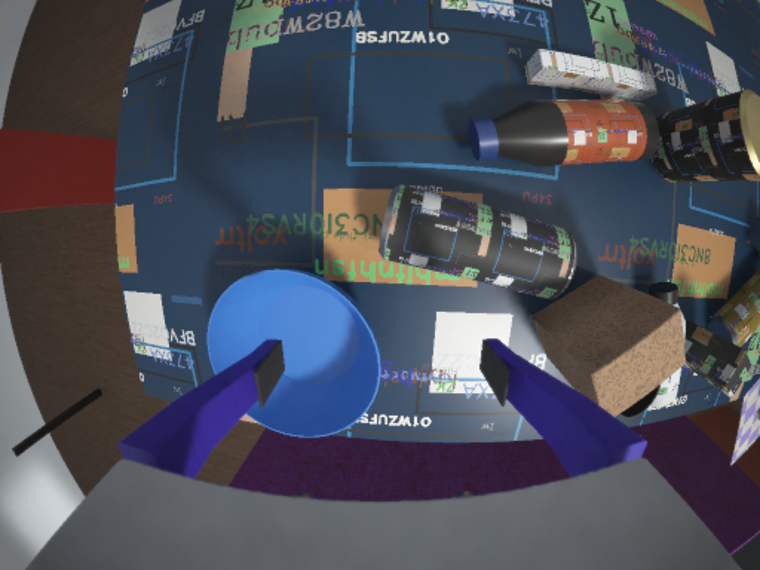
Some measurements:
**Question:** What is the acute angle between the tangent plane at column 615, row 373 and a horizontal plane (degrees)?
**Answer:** 0 degrees

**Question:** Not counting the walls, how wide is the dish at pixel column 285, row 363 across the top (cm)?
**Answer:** 13 cm

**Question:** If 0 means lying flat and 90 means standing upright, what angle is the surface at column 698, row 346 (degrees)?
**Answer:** 90 degrees

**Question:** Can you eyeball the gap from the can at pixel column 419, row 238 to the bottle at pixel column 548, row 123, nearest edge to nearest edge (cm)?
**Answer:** 3 cm

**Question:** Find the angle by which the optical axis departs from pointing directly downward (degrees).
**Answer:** 14 degrees

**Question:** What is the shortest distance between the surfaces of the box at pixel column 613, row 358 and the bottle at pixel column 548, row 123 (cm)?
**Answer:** 9 cm

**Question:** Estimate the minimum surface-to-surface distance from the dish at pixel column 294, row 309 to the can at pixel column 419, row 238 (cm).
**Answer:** 3 cm

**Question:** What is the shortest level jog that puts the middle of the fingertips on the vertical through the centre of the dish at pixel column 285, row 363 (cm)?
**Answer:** 8 cm

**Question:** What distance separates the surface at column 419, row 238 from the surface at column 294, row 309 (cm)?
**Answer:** 13 cm

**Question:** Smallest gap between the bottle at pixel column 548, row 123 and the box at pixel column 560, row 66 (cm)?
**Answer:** 1 cm

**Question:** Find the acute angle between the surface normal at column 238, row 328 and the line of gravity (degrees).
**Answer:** 61 degrees

